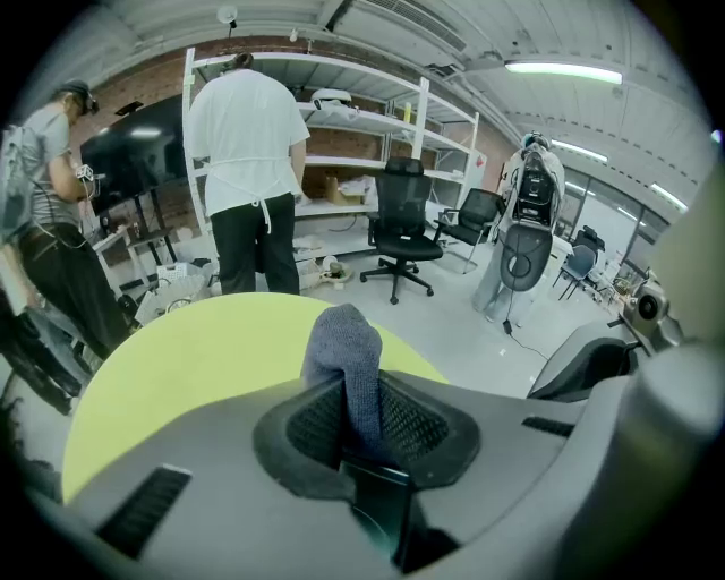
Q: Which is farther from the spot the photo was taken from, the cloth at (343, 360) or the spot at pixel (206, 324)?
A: My answer is the spot at pixel (206, 324).
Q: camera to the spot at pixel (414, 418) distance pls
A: It's 6.9 cm away.
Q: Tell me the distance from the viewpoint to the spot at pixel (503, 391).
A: I'd estimate 87.8 cm.
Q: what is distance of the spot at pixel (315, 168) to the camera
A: I'd estimate 180.2 cm.
